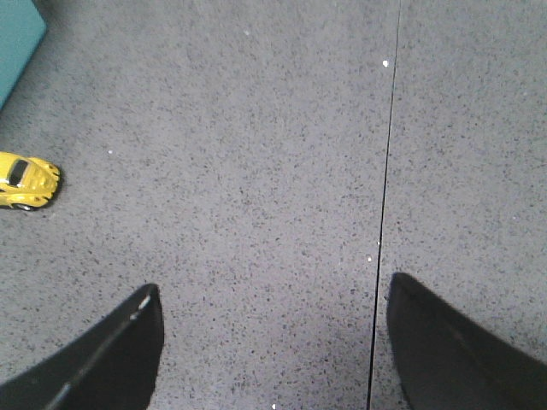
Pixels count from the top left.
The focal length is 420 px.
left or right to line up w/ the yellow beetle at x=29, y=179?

Left.

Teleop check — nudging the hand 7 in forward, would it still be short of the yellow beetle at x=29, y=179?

yes

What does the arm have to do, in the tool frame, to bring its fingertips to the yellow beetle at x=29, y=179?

Left 8.4 in / down 1.8 in / forward 9.8 in.

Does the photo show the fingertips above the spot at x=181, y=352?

Yes.

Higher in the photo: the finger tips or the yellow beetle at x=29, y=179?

The yellow beetle at x=29, y=179.

